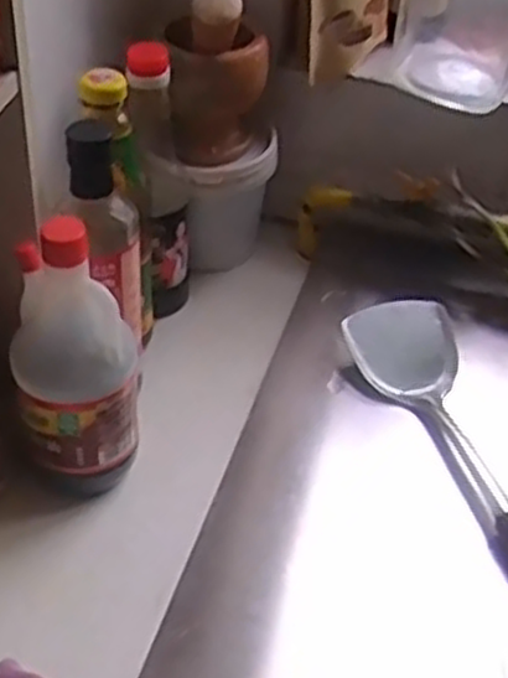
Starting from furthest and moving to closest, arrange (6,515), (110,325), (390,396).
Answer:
1. (390,396)
2. (6,515)
3. (110,325)

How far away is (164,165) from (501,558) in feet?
1.348

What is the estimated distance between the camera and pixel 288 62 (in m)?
0.863

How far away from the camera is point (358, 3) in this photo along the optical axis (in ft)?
2.691

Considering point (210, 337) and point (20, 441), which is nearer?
point (20, 441)

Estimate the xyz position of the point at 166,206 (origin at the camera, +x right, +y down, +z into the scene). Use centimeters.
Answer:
(-7.6, -11.4, 80.2)

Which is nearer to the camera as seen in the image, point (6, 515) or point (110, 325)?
point (110, 325)

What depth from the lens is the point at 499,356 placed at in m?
0.821

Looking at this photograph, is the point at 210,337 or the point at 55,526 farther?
the point at 210,337

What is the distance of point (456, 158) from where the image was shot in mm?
866

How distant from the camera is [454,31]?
87.3cm

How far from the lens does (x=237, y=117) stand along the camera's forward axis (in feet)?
2.655

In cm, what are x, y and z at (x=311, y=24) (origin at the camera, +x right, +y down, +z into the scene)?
(4.7, -26.4, 81.0)

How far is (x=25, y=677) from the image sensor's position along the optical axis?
543mm

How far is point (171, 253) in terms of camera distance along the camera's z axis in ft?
2.625

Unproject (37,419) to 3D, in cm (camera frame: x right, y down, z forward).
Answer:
(-15.0, 5.6, 62.0)

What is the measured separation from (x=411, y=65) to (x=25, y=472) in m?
0.499

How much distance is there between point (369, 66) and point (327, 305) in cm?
21.3

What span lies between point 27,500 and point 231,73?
15.00 inches

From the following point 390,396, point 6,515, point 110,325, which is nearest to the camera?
point 110,325

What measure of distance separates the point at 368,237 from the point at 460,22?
7.81 inches

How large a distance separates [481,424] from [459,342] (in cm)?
10.3

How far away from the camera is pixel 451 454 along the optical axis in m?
0.733
